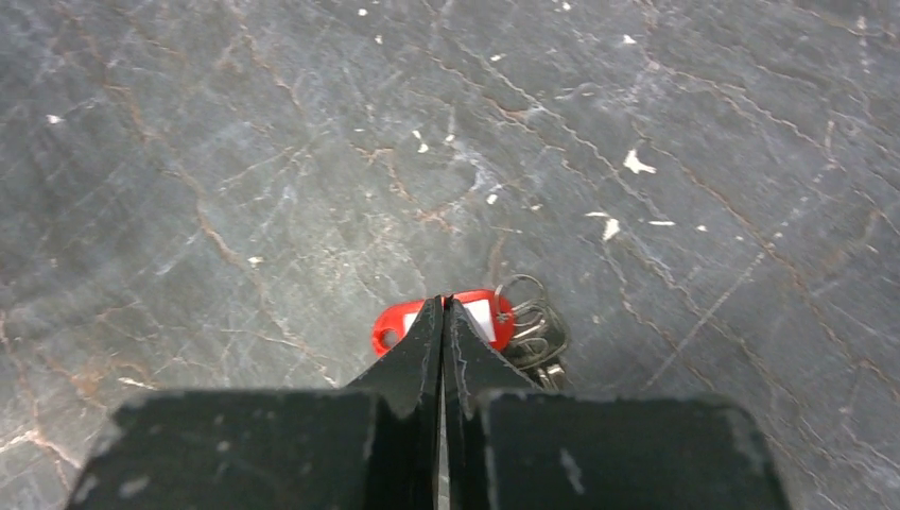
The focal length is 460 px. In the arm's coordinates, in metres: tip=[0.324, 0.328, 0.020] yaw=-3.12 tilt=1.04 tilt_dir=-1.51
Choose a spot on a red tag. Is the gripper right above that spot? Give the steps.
Red tag: pixel (485, 307)
Spot straight below the gripper: (445, 309)
Gap right in the picture: about 0.014 m
Gap up in the picture: about 0.001 m
Picture right, in the arm's axes = (cos(yaw), sin(yaw)) = (cos(-3.12), sin(-3.12)) = (-1.000, -0.022)
Picture up, in the arm's axes = (-sin(yaw), cos(yaw)) = (0.022, -1.000)
Move = gap right * picture right + gap up * picture up = 0.014 * (-1.000, -0.022) + 0.001 * (0.022, -1.000) = (-0.014, -0.001) m
Goal = tip + move = (0.324, 0.328) + (-0.014, -0.001) = (0.310, 0.327) m
Length of the move = sqrt((-0.014)^2 + (-0.001)^2) = 0.014 m
Lined up (within 0.02 m)? 0.014 < 0.02, so yes
